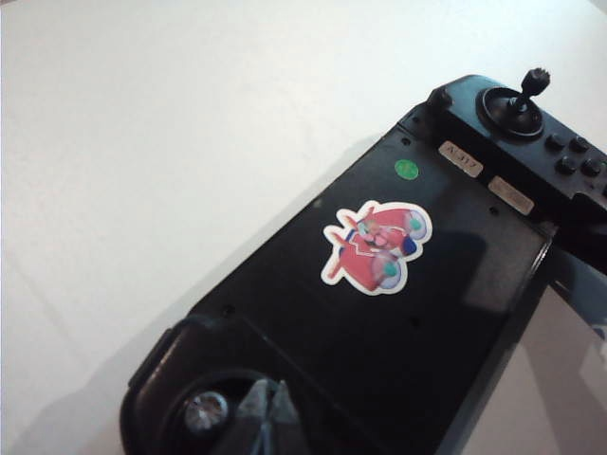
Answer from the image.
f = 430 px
Let me check the distance from the surface at (379,197) to the surface at (145,391).
[A] 102mm [B] 58mm
-> A
What is the depth value of the surface at (315,27)?
[A] 109mm [B] 239mm [C] 523mm [D] 50mm
-> B
For this image, is the surface at (2,209) less than 300mm away from the camera?
[A] Yes [B] No
-> A
